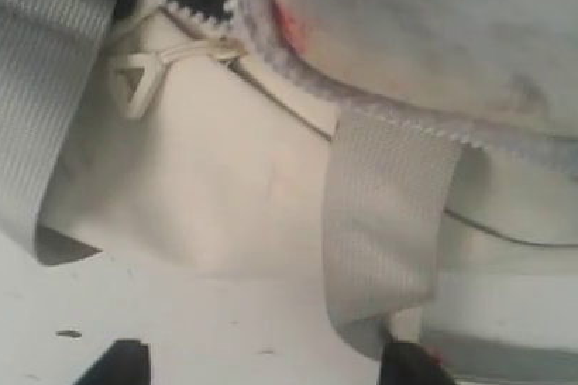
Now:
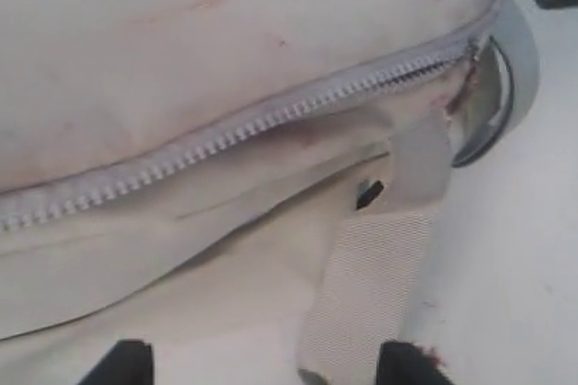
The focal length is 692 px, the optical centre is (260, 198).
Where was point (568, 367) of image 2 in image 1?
out of view
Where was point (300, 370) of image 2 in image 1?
out of view
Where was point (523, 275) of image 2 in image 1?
out of view
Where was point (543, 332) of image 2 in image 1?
out of view
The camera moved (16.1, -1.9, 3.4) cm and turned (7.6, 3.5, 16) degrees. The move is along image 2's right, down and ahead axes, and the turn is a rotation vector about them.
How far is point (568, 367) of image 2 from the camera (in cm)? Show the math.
Same point in image 1: out of view, so can't triangulate
Depth ≈ 34.5 cm
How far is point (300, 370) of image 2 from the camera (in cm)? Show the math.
Same point in image 1: out of view, so can't triangulate
Depth ≈ 30.2 cm
